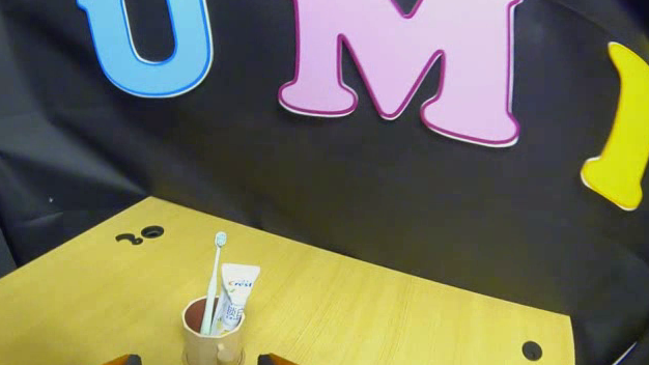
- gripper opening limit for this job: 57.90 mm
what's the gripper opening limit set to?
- the gripper opening limit is 57.90 mm.
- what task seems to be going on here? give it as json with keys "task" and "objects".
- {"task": "handling a cup of toothbrushing items", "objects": ["cup", "toothbrush", "toothpaste tube"]}
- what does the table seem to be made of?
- it looks like light-coloured wood or a wood-look laminate.
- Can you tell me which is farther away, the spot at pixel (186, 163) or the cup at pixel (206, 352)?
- I think the spot at pixel (186, 163).
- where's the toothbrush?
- in the cup, next to the toothpaste
